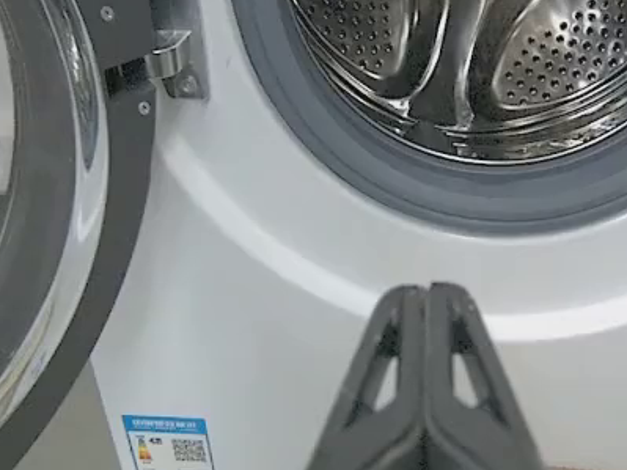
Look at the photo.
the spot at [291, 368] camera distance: 23.2 inches
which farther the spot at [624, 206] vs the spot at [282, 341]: The spot at [282, 341]
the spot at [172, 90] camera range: 20.2 inches
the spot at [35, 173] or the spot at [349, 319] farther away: The spot at [349, 319]
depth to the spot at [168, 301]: 22.7 inches
